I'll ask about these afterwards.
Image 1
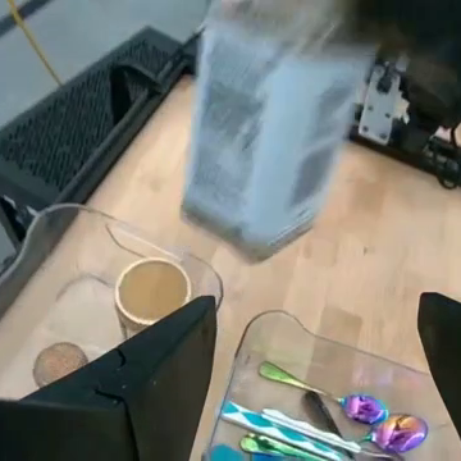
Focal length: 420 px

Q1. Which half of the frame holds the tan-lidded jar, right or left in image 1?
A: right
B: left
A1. B

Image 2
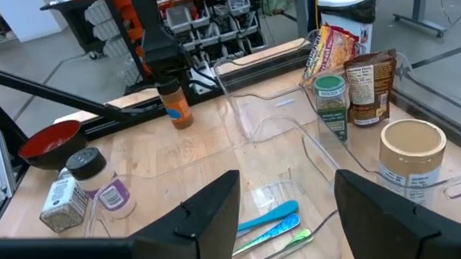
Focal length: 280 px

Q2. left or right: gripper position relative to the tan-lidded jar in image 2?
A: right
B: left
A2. B

